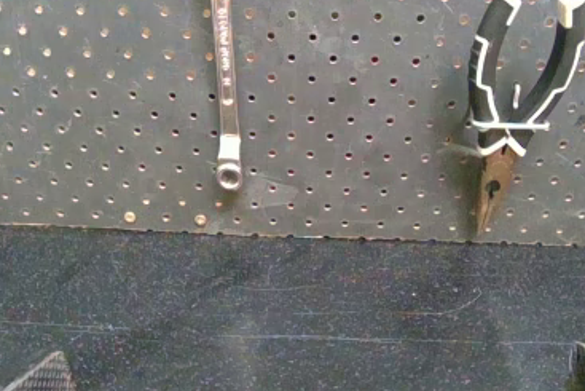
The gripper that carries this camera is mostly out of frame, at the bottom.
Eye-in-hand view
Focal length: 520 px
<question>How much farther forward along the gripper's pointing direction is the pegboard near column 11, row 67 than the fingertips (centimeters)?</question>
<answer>24.9 cm.</answer>
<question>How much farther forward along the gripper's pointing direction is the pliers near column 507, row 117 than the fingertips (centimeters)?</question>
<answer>23.1 cm.</answer>
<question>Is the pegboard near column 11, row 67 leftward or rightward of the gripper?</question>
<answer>Left.</answer>
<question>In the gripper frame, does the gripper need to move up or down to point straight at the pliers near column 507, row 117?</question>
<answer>Down.</answer>
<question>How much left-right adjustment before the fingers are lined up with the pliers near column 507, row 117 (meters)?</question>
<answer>0.104 m to the right.</answer>
